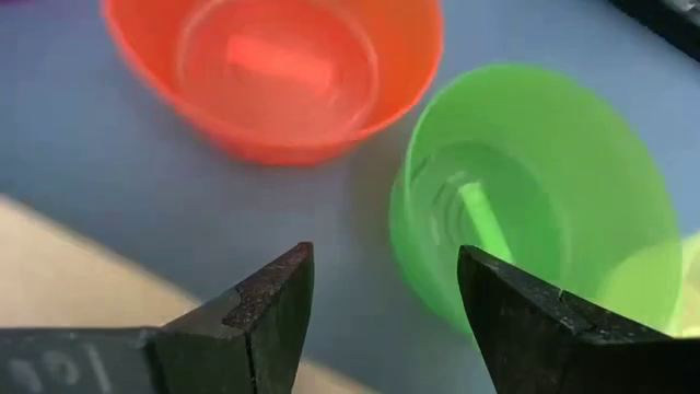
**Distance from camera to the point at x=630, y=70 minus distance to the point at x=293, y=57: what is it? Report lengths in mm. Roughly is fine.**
78

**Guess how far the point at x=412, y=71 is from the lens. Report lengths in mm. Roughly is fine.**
149

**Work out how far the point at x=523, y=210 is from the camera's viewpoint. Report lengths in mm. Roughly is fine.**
176

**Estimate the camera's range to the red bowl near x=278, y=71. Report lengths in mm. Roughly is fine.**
158

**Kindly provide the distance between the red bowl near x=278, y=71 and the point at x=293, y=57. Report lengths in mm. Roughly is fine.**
11

